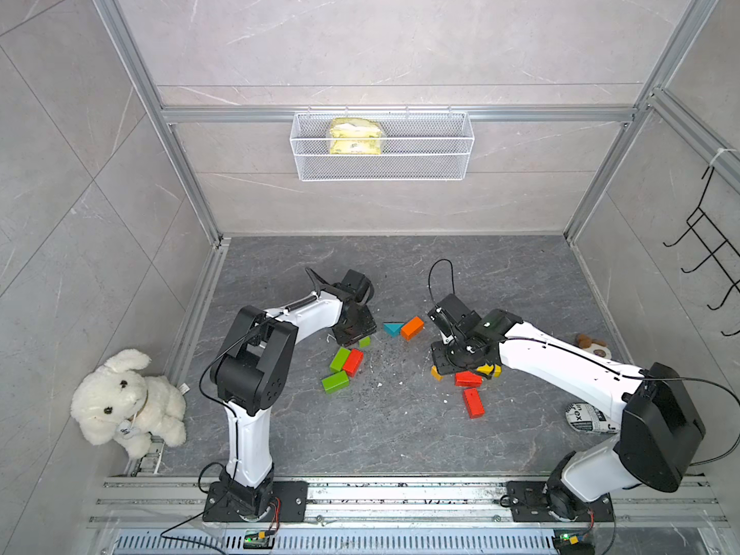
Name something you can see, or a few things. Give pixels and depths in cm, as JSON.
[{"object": "orange block", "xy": [413, 327], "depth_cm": 98.1}, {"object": "red block vertical", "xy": [474, 405], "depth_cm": 86.3}, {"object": "white wire mesh basket", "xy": [418, 145], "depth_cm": 91.6}, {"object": "green block", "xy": [331, 384], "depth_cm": 88.8}, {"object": "yellow bag in basket", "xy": [349, 136], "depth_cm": 89.2}, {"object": "white plush dog toy", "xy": [116, 402], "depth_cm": 71.0}]
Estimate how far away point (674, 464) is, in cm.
43.7
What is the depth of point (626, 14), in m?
0.785
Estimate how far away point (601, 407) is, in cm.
48.0
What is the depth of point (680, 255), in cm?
85.6
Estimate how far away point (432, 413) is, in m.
0.872
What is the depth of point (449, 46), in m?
0.827
